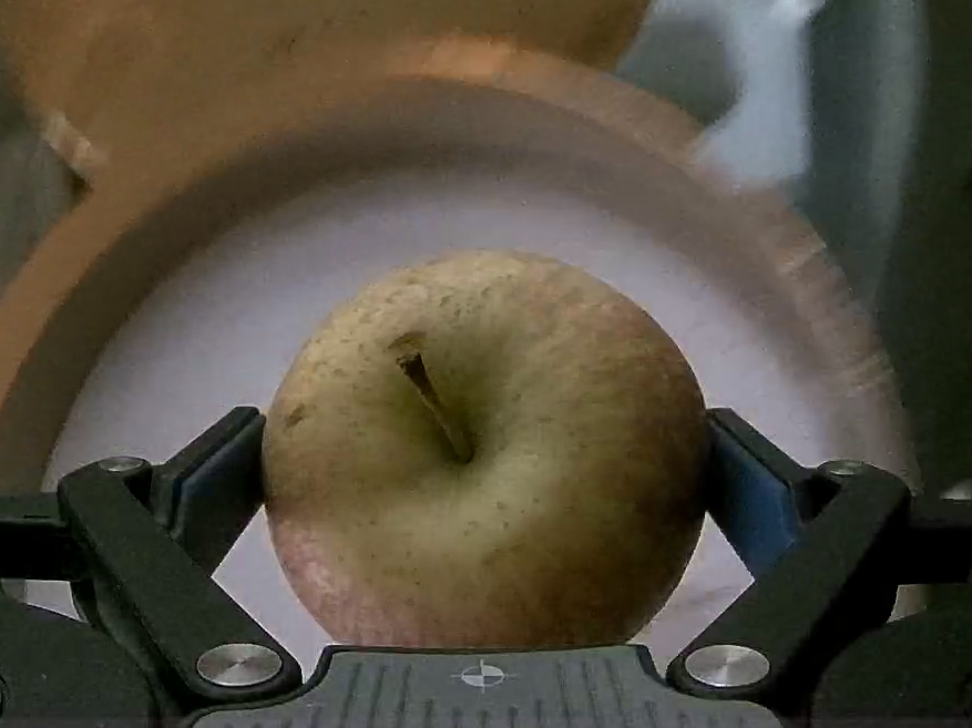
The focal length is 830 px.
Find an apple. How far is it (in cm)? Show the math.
Location: (489, 437)
Edges: (263, 449), (705, 449)
Span in the image = 705 − 263 = 442 px
Real span ≈ 6.4 cm
Depth = focal length × real span ÷ span in the image = 830 × 6.4 ÷ 442 = 12.0 cm
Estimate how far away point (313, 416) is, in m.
0.115
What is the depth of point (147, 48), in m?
0.357
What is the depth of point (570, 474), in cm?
10.6
